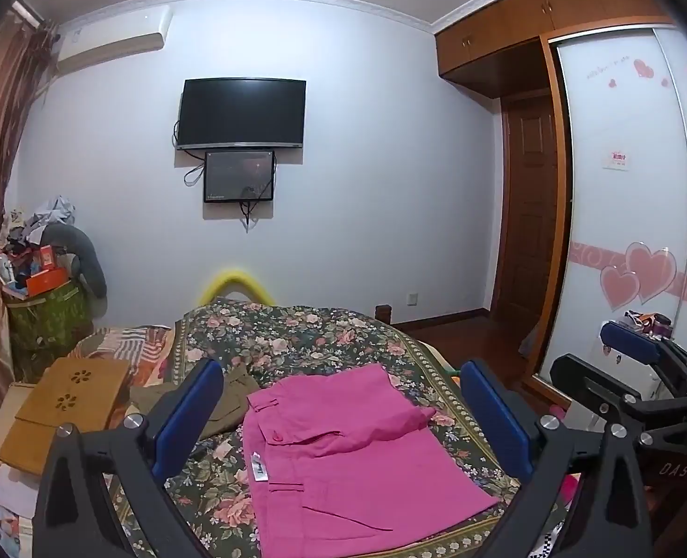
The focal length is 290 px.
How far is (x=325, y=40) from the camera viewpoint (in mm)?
1421

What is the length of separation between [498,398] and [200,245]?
1697 mm

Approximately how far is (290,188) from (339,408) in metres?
1.38

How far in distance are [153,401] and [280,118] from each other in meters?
1.51

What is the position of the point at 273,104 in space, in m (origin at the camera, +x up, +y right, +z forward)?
(0.996, -0.397, 1.388)

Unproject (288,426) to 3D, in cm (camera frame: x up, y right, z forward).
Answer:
(-25.7, -9.5, 44.6)

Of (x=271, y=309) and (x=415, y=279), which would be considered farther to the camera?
(x=415, y=279)

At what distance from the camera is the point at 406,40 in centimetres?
158.9

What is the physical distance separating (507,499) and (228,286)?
1643mm

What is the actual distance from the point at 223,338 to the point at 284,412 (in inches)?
16.35

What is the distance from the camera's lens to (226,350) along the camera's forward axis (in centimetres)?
77.5

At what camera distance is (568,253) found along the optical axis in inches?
43.88

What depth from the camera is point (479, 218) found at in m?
2.21

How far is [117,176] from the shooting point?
1.22m

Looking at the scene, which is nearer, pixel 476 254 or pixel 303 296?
pixel 303 296

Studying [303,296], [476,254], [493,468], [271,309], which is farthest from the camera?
[476,254]

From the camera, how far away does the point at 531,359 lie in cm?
131.5

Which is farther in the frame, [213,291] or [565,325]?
[213,291]

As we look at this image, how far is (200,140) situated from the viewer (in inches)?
51.04

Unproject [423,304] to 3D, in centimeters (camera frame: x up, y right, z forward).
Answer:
(-20.0, 63.2, 220.1)

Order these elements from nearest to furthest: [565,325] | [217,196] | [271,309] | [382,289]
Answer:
[271,309]
[565,325]
[217,196]
[382,289]

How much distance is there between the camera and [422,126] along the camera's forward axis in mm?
1817

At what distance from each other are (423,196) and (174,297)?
1.79 m
